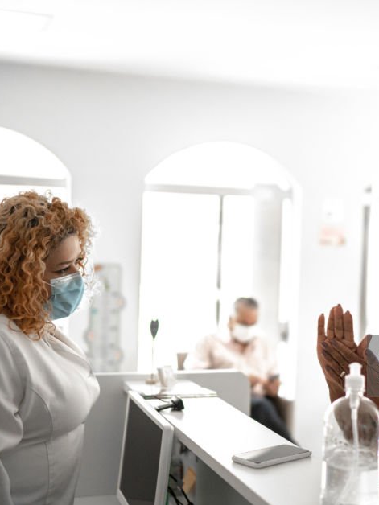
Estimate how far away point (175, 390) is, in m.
2.387
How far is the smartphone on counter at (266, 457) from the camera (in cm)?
154.3
